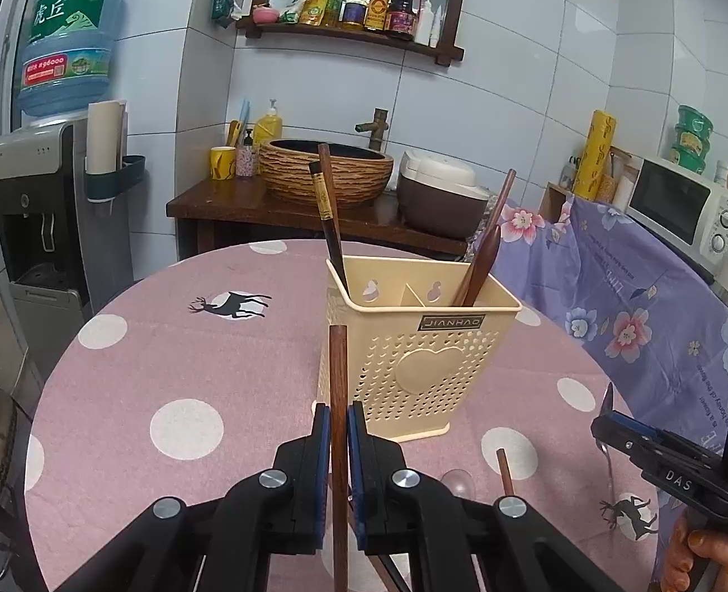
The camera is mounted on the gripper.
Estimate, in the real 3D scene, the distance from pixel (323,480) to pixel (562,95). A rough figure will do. roughly 153cm
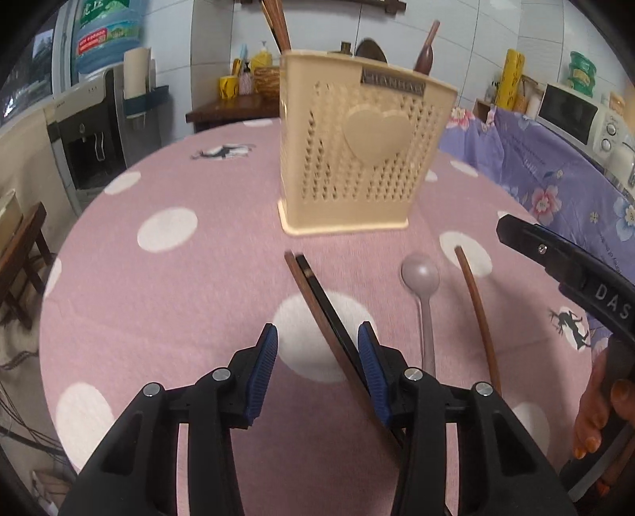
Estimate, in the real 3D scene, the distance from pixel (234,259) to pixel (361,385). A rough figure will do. roughly 14cm
